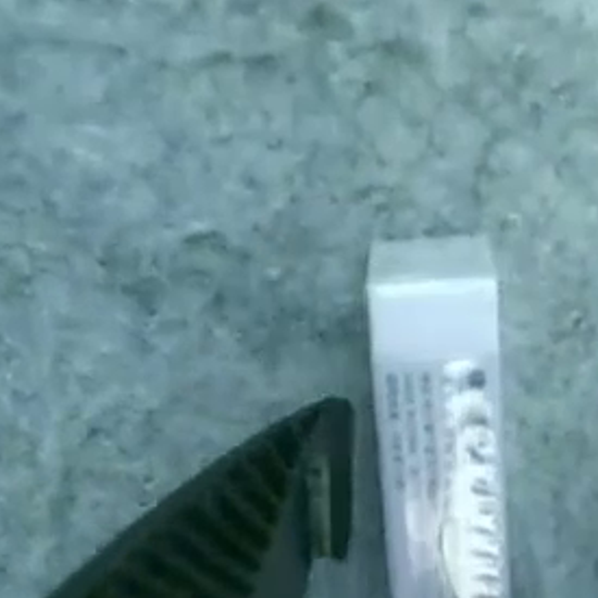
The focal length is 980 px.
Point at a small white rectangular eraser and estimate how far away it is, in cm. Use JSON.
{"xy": [440, 462], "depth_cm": 12.1}
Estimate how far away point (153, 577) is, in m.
0.093
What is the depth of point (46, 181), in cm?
12.3
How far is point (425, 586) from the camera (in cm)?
12.8
